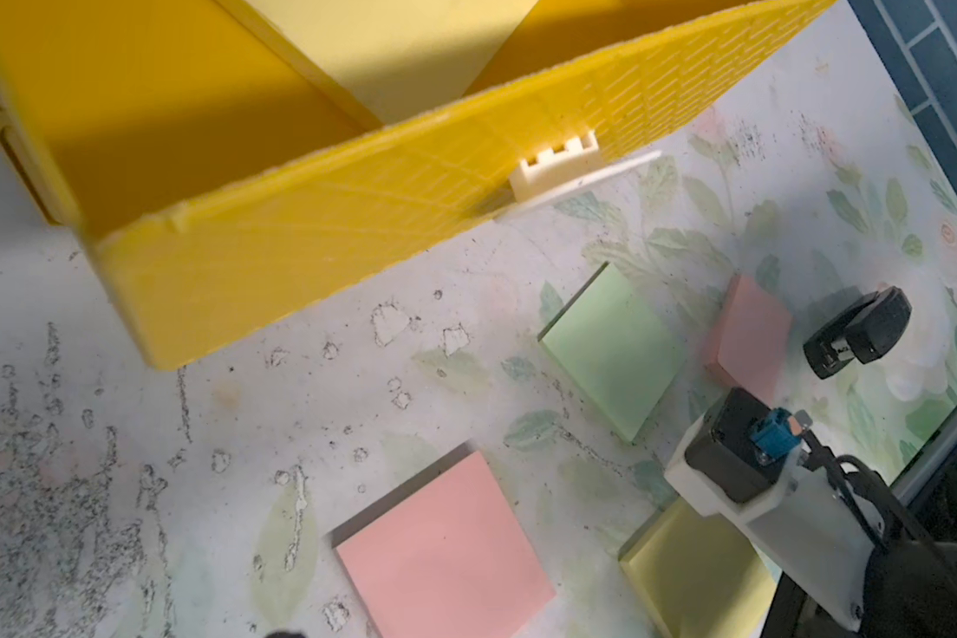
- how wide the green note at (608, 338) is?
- Approximately 8.0 cm
